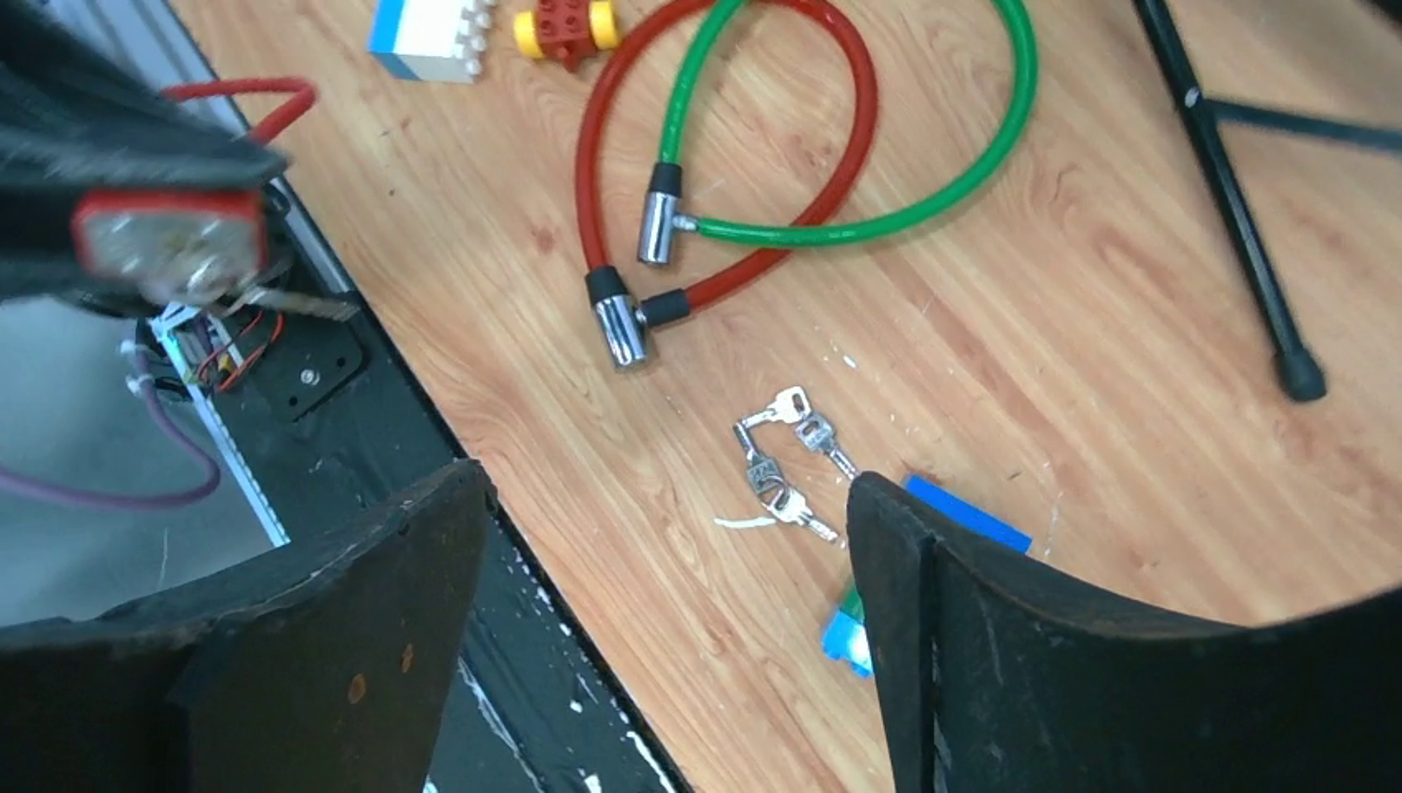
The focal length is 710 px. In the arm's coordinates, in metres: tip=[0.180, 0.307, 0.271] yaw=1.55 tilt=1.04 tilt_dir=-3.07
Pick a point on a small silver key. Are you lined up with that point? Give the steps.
Small silver key: pixel (786, 504)
Spot straight below the gripper: (756, 493)
Offset right in the picture: about 0.016 m
Offset up in the picture: about -0.006 m
Picture right, in the arm's axes = (cos(yaw), sin(yaw)) = (cos(1.55), sin(1.55)) = (0.021, 1.000)
Picture up, in the arm's axes = (-sin(yaw), cos(yaw)) = (-1.000, 0.021)
Move = offset right * picture right + offset up * picture up = 0.016 * (0.021, 1.000) + (-0.006) * (-1.000, 0.021) = (0.006, 0.016) m
Target = tip + move = (0.180, 0.307) + (0.006, 0.016) = (0.186, 0.323) m
Length of the move = sqrt(0.006^2 + 0.016^2) = 0.017 m
Lined up (within 0.02 m)? 0.017 < 0.02, so yes
